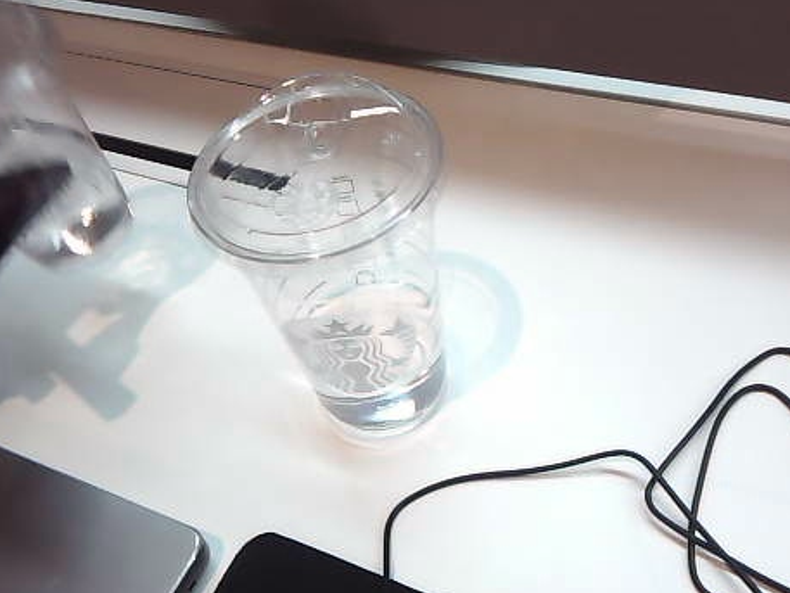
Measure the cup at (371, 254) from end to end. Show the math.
Physical size ≈ 13.7 cm
Edge pixels: (262, 97), (443, 357)
Size in pixels = √((443 - 262)² + (357 - 97)²) = 317 px
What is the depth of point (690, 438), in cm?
36.2
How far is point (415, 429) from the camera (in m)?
0.390
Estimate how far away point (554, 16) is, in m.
0.465
